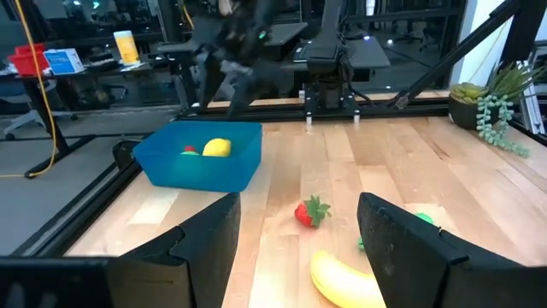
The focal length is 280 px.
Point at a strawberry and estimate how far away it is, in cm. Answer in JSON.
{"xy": [312, 210], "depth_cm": 33.3}
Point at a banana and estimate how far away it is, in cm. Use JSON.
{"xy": [348, 287], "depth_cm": 24.1}
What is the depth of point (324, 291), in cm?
25.4
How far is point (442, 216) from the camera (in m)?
0.342
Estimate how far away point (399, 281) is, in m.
0.077
